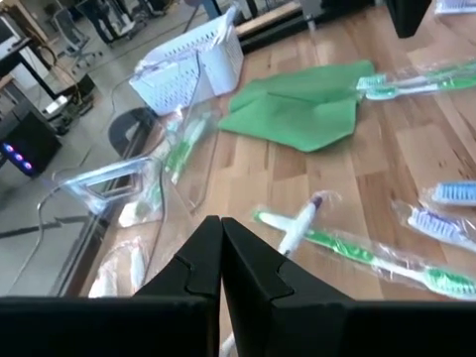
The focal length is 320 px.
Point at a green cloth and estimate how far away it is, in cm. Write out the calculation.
Location: (293, 108)
Endpoints: (219, 122), (357, 103)
Span in pixels = √((357 − 219)² + (122 − 103)²) = 139 px
True span ≈ 18.6 cm
Distance = focal length × true span / span in pixels = 320 × 18.6 / 139 = 42.8 cm
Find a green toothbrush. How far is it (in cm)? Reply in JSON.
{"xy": [446, 283], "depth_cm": 19.9}
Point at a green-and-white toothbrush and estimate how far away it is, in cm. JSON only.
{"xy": [374, 80], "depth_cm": 38.0}
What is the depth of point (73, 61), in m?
5.152
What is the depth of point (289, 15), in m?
0.629
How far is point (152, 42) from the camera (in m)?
4.503
